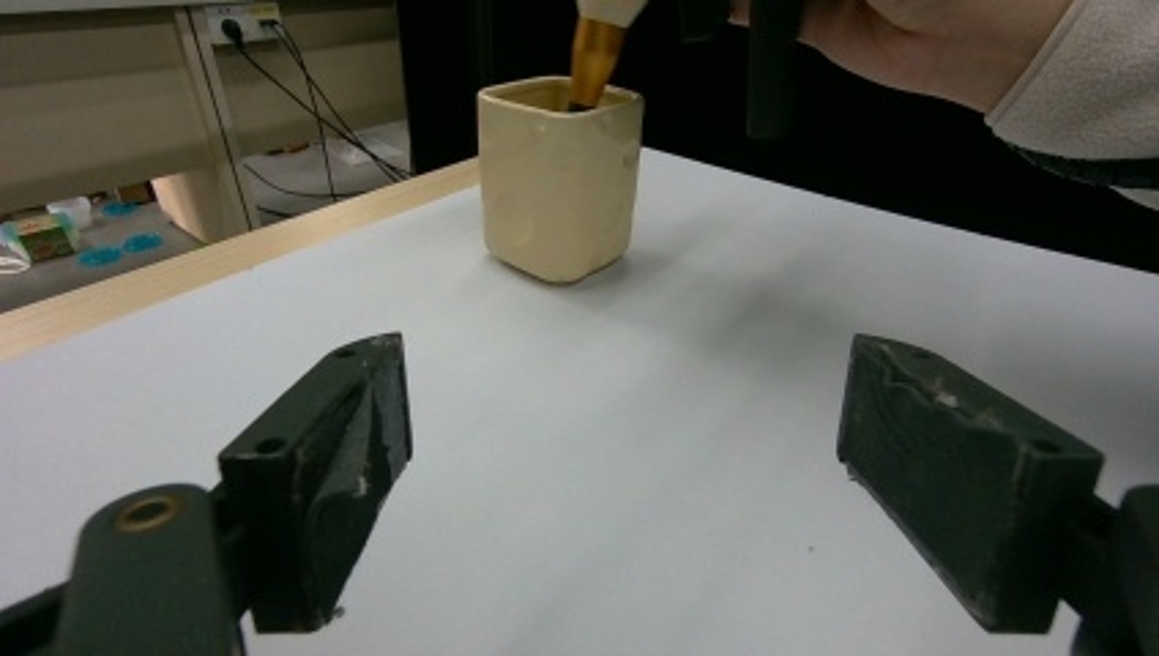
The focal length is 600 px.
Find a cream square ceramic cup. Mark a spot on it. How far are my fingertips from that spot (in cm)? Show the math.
Where the fingertips would meet: at (630, 367), depth ≈ 11.4 cm
Cream square ceramic cup: at (556, 157), depth ≈ 33.4 cm
Ahead = object depth - fingertip depth = 33.4 - 11.4 = 22.0 cm
Right of the fingertips ≈ -2.3 cm
Down from the fingertips ≈ -10.4 cm
Total distance = √(ahead² + right² + down²) = √(22.0² + (-2.3)² + (-10.4)²) = 24.4 cm
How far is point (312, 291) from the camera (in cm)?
36.9
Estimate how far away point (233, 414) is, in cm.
27.7
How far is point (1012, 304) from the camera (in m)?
0.405
